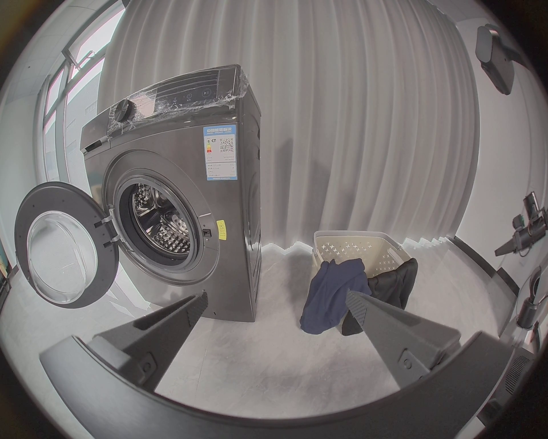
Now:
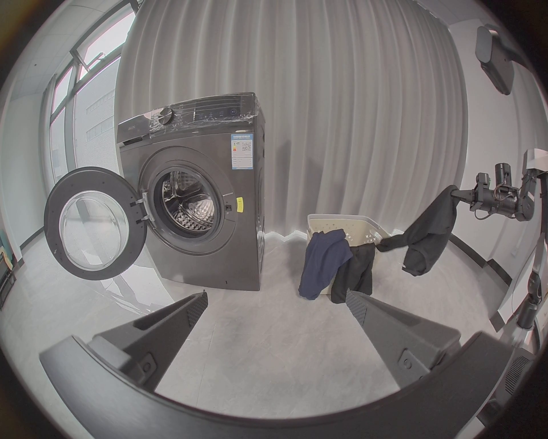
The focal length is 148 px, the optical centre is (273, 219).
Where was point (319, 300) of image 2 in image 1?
[324, 333]
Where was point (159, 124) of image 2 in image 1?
[116, 122]
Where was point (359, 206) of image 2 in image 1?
[371, 215]
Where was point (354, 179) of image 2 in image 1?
[366, 185]
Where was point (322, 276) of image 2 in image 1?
[330, 316]
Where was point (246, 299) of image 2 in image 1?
[239, 332]
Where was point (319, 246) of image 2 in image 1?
[329, 282]
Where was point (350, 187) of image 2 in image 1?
[361, 194]
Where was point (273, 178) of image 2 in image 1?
[272, 183]
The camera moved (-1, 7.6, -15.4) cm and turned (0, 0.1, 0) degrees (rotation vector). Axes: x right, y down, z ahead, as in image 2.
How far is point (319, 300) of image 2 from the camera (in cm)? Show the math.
In image 1: (324, 333)
Lens distortion: too large to triangulate
Depth by eye: about 67.5 cm
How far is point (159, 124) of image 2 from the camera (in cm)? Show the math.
In image 1: (116, 122)
Lens distortion: too large to triangulate
Depth by eye: about 36.7 cm
